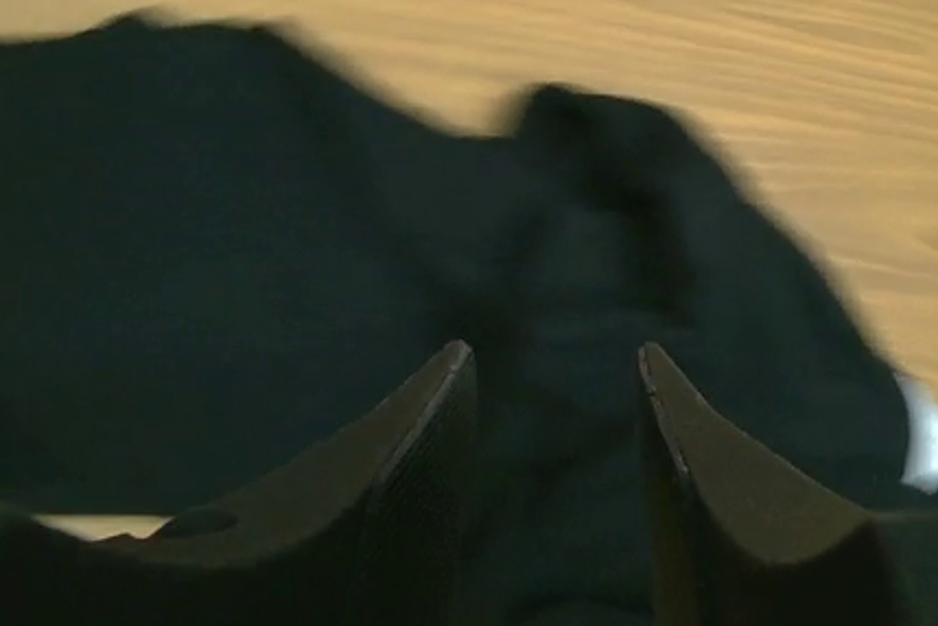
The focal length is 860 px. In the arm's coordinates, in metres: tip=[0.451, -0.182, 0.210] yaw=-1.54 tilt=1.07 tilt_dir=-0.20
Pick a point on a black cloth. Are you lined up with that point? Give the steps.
Black cloth: pixel (171, 248)
Going straight down, the gripper lands at: (376, 378)
Offset right in the picture: about -0.073 m
Offset up in the picture: about 0.044 m
Picture right, in the arm's axes = (cos(yaw), sin(yaw)) = (cos(-1.54), sin(-1.54)) = (0.031, -1.000)
Picture up, in the arm's axes = (-sin(yaw), cos(yaw)) = (1.000, 0.031)
Move = offset right * picture right + offset up * picture up = -0.073 * (0.031, -1.000) + 0.044 * (1.000, 0.031) = (0.042, 0.074) m
New position = tip + move = (0.451, -0.182) + (0.042, 0.074) = (0.493, -0.108) m
Distance to move = sqrt(0.042^2 + 0.074^2) = 0.085 m
Lined up (within 0.02 m)? 0.085 >= 0.02, so no
